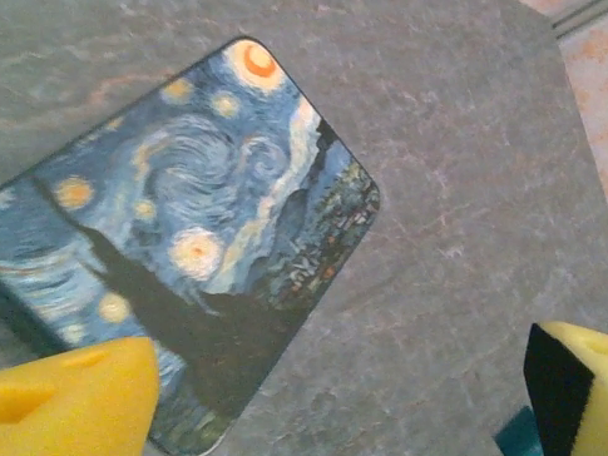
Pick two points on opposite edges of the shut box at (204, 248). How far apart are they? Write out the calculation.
Real size ~ 12.7 cm
Edges: (83, 135), (294, 333)
Size in the image = sqrt((294 - 83)**2 + (333 - 135)**2) = 289 px
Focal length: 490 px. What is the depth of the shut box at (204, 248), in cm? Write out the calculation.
Depth = focal length * real size / size in the image = 490 * 12.7 / 289 = 21.5 cm
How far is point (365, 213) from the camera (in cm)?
28.3
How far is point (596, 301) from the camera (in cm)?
56.6
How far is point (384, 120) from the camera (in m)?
0.44
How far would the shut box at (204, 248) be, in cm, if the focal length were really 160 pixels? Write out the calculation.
Depth = focal length * real size / size in the image = 160 * 12.7 / 289 = 7.0 cm
